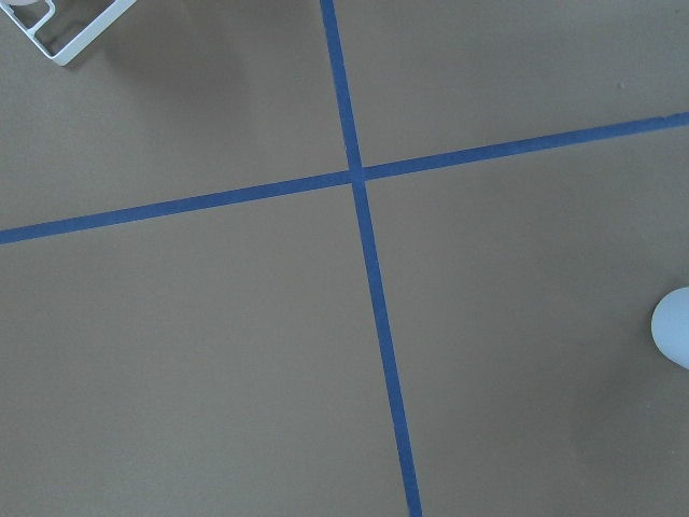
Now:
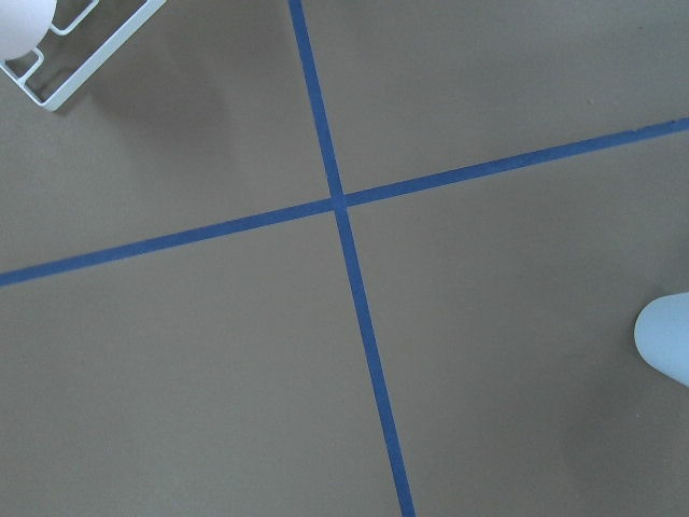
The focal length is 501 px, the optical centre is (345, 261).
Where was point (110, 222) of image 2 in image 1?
[118, 184]
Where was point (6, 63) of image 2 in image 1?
[15, 12]
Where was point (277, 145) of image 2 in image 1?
[295, 113]
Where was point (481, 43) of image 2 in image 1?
[512, 18]
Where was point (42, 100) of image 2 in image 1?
[52, 54]
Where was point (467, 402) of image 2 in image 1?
[478, 385]
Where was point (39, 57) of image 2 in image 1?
[50, 8]
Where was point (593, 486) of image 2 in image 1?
[600, 475]
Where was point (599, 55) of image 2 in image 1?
[631, 37]
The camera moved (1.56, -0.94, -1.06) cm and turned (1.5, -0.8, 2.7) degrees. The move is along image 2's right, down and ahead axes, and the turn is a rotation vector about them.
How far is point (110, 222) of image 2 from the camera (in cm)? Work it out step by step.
Same point in image 1: (118, 184)
Lens distortion: small
Without the rotation = (118, 184) rotated by (-1.5, 0.8, -2.7) degrees = (124, 208)
Disparity in x = 124 - 110 = 14 px
Pixels from centre = 124 - 345 = -221 px
Depth = (focal length * move right - pixels from centre * move ahead) / disparity = (501 * 1.56 - (-221) * (-1.06)) / 14 = (781.56 - 234.26) / 14 = 547.3 / 14 = 39.1 cm
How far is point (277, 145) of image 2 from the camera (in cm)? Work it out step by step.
Same point in image 1: (295, 113)
Lens distortion: small
Without the rotation = (295, 113) rotated by (-1.5, 0.8, -2.7) degrees = (296, 130)
Disparity in x = 296 - 277 = 19 px
Pixels from centre = 296 - 345 = -49 px
Depth = (focal length * move right - pixels from centre * move ahead) / disparity = (501 * 1.56 - (-49) * (-1.06)) / 19 = (781.56 - 51.94) / 19 = 729.62 / 19 = 38.4 cm
